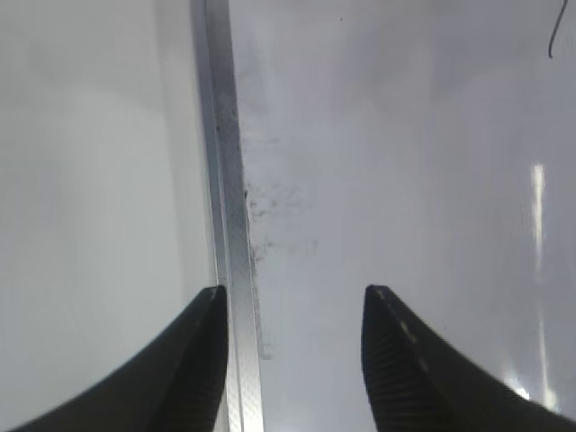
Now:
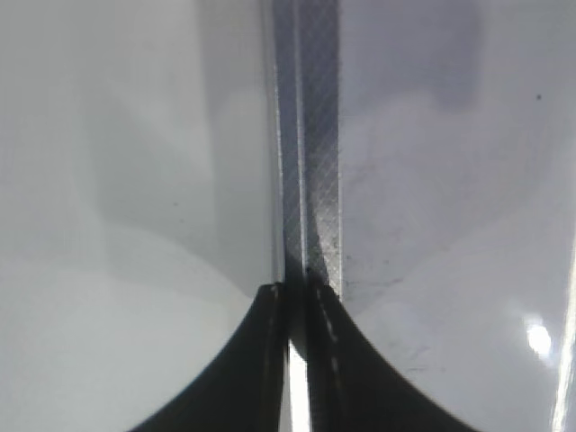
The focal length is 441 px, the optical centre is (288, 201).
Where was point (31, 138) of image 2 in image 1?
[56, 49]
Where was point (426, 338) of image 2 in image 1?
[295, 188]
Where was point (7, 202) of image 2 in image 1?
[39, 85]
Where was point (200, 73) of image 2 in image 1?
[151, 18]
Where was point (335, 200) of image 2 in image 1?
[231, 95]
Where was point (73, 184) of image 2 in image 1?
[77, 76]
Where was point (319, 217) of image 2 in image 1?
[223, 105]
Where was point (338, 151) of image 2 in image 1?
[232, 65]
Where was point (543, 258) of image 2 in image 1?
[362, 138]
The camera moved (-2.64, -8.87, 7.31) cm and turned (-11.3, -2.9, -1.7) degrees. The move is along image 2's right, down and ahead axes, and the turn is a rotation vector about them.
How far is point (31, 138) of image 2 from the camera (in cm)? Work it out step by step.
Same point in image 1: (56, 49)
Lens distortion: small
Without the rotation = (56, 49) rotated by (11.3, 2.9, 1.7) degrees = (70, -58)
Shift in y = -58 - 138 = -196 px
Pixels from centre = -58 - 201 = -259 px
Depth = (focal length × move down - pixels from centre × move ahead) / shift = (441 × (-8.87) - (-259) × 7.31) / (-196) = (-3911.67 - (-1893.29)) / (-196) = -2018.38 / (-196) = 10.3 cm
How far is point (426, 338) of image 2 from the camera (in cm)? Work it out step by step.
Same point in image 1: (295, 188)
Lens distortion: small
Without the rotation = (295, 188) rotated by (11.3, 2.9, 1.7) degrees = (320, 100)
Shift in y = 100 - 338 = -238 px
Pixels from centre = 100 - 201 = -101 px
Depth = (focal length × move down - pixels from centre × move ahead) / shift = (441 × (-8.87) - (-101) × 7.31) / (-238) = (-3911.67 - (-738.31)) / (-238) = -3173.36 / (-238) = 13.3 cm
